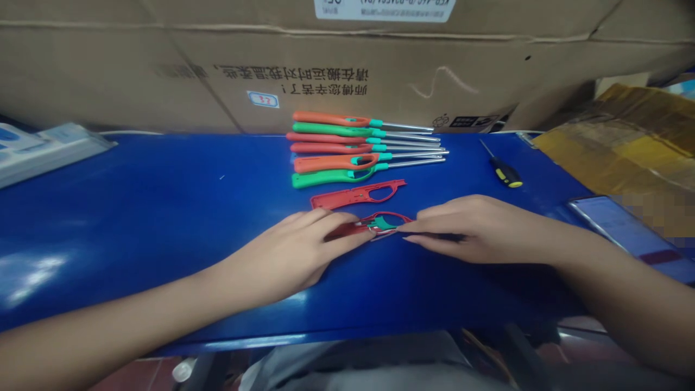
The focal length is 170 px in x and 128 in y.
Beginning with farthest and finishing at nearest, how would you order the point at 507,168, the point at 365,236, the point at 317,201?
the point at 507,168, the point at 317,201, the point at 365,236

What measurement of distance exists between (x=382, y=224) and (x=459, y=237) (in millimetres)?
87

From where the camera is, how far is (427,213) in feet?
0.60

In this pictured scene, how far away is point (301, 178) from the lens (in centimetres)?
26.1

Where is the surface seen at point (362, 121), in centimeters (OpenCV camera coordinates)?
(1.6, -17.7, 31.5)

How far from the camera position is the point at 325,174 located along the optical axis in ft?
0.88

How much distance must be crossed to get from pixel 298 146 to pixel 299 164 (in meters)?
0.04

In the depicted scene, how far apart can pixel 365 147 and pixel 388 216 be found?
6.04 inches

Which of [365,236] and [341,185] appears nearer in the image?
[365,236]

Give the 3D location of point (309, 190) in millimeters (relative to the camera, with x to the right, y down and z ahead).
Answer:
(-69, -10, 271)

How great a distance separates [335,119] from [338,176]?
12.9 centimetres

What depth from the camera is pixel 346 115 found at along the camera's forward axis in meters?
0.31

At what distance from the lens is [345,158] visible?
27.0 cm

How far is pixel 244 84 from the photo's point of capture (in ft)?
0.84

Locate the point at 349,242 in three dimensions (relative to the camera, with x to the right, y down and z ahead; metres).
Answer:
(-0.004, 0.062, 0.176)

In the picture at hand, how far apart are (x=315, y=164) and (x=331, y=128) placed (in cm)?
8.6

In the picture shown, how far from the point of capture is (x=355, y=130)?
29.5 cm

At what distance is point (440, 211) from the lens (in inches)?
6.81

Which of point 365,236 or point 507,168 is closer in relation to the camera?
point 365,236

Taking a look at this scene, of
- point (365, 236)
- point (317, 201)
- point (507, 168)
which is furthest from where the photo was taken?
point (507, 168)

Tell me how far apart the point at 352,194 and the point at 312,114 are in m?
0.18

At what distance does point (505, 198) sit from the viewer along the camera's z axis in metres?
0.28
